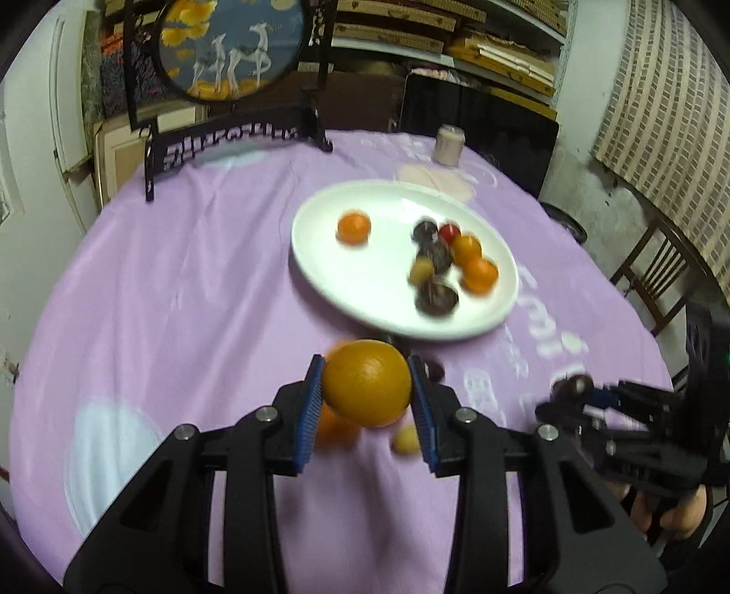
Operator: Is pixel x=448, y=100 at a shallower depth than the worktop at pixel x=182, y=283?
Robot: No
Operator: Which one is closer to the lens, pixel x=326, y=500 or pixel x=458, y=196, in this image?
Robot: Pixel x=326, y=500
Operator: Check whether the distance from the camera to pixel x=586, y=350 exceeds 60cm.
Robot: No
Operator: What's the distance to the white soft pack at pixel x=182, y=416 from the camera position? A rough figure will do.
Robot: White soft pack not visible
